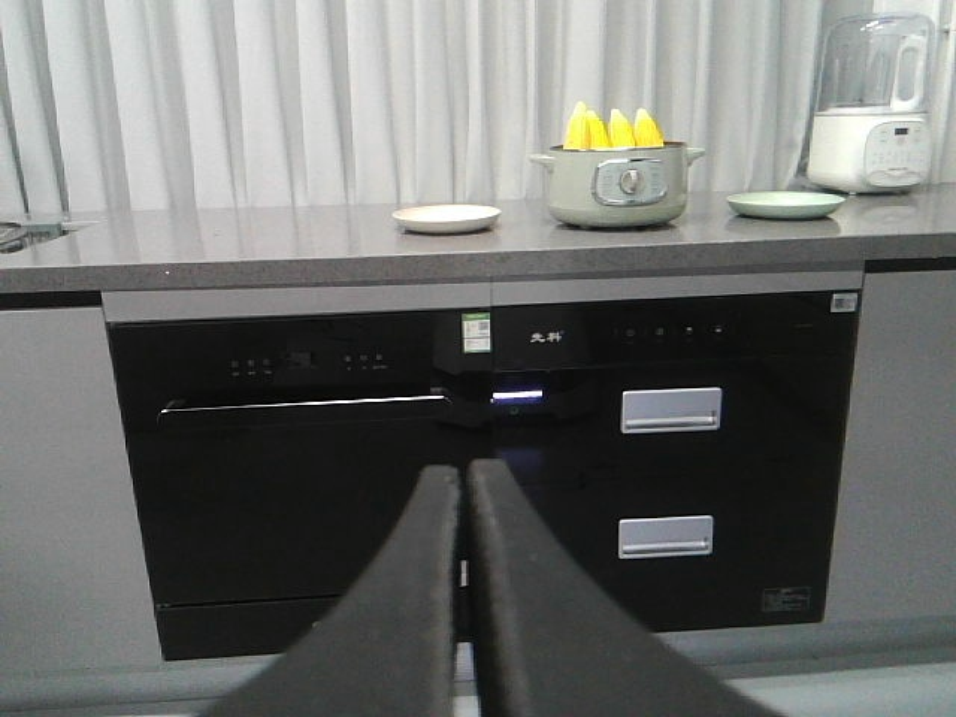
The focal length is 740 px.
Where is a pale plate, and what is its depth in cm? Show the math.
Pixel: (466, 223)
Endpoints: (395, 219), (496, 219)
Apparent size = 496 - 395 = 101 px
True size ~ 17.6 cm
Depth = focal length * true size / apparent size = 740 * 17.6 / 101 = 129.0 cm
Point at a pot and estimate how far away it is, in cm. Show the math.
Pixel: (622, 185)
Endpoints: (616, 149), (619, 226)
Apparent size = sqrt((619 - 616)**2 + (226 - 149)**2) = 77 px
True size ~ 12.5 cm
Depth = focal length * true size / apparent size = 740 * 12.5 / 77 = 120.1 cm
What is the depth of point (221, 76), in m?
1.651
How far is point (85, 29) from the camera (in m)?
1.613
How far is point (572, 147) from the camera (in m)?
1.328
